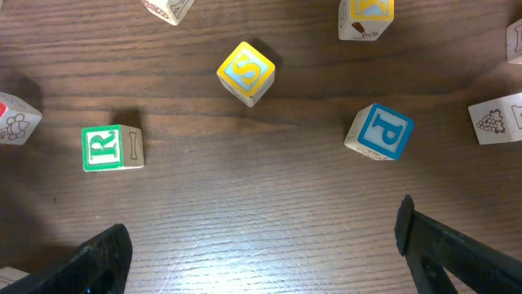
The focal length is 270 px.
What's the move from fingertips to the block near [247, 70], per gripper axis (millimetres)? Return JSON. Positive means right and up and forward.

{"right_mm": -8, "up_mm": 43, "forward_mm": 113}

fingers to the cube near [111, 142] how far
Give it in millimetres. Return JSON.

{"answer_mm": 136}

